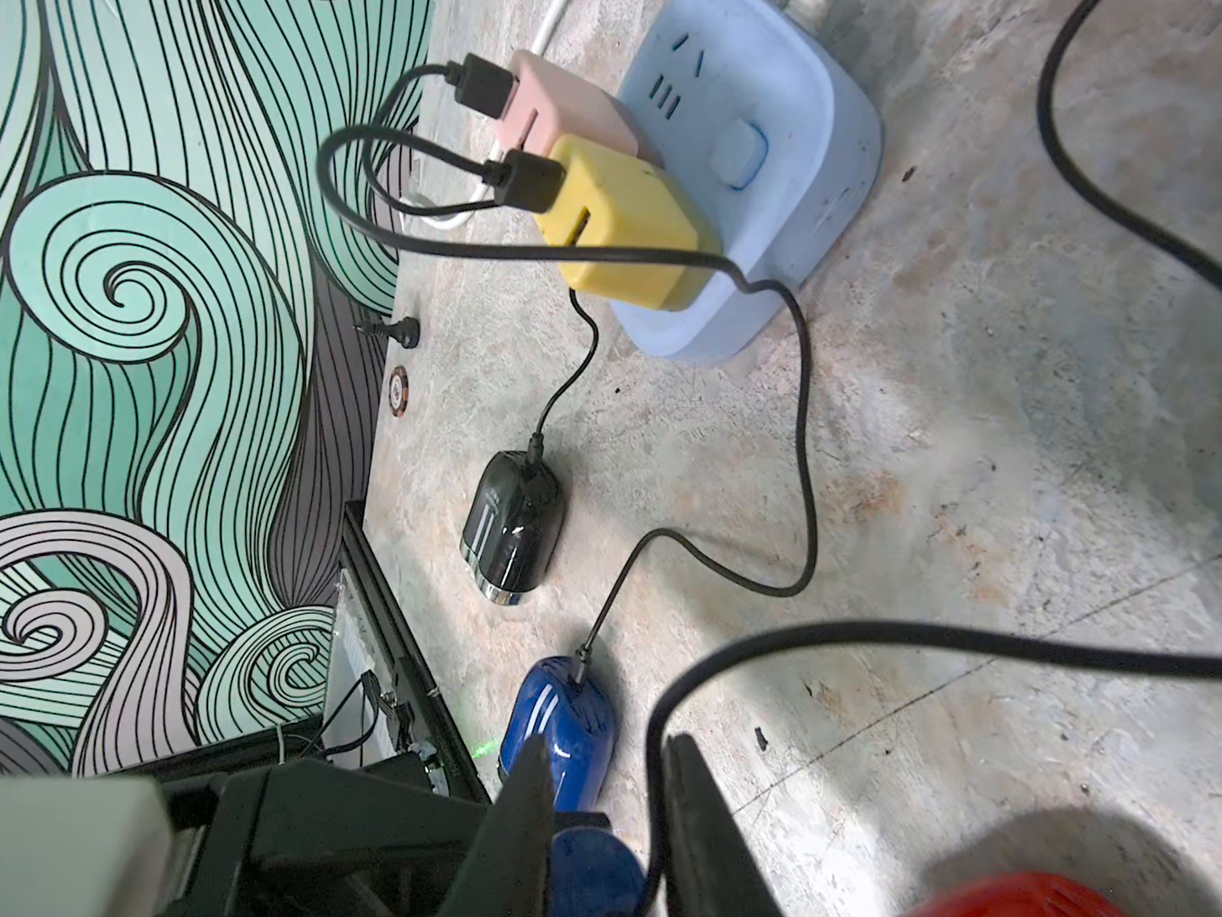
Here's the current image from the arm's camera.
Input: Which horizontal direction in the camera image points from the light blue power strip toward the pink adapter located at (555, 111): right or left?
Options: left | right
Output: left
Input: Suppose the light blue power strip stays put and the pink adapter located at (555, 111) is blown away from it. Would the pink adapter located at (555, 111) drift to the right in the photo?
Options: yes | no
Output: no
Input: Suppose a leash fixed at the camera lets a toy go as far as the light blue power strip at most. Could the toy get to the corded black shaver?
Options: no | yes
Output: no
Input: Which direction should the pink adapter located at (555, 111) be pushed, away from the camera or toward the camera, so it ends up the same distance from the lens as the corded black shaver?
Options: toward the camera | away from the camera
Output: away from the camera
